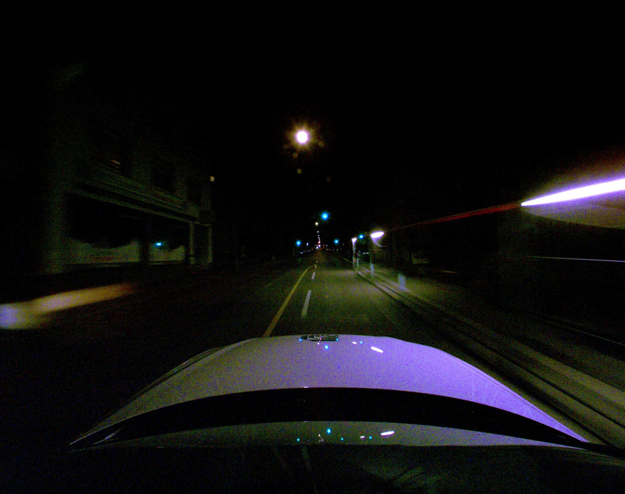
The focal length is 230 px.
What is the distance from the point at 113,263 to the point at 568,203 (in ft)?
88.0

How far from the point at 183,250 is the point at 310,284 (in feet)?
29.4

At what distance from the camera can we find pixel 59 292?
723 centimetres

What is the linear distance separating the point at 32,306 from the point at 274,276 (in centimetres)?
892

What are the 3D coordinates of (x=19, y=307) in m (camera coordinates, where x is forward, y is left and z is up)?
(6.74, 8.58, -1.75)

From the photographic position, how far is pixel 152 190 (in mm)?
11147

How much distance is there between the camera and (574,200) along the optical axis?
16.3 meters

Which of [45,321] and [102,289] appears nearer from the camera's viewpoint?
[45,321]

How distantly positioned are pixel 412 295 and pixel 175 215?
41.9 ft

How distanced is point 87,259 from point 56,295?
5.12 ft

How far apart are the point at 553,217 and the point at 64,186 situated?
26.3m

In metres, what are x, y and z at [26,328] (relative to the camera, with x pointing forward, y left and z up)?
(4.93, 6.12, -1.73)

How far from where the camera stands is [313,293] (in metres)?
7.69

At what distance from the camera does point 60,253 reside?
23.8ft

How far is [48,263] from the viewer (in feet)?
22.8

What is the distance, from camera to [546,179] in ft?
72.6

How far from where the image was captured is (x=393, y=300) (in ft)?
21.4

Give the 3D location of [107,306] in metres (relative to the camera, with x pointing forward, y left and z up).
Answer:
(6.84, 6.11, -1.75)

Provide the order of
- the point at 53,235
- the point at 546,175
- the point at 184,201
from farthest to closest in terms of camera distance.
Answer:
1. the point at 546,175
2. the point at 184,201
3. the point at 53,235

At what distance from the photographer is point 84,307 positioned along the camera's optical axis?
6722 mm

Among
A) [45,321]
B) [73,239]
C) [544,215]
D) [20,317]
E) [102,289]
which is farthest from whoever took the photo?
[544,215]

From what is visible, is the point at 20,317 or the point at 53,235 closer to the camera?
the point at 20,317

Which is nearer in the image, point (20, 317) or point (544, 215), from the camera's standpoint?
point (20, 317)
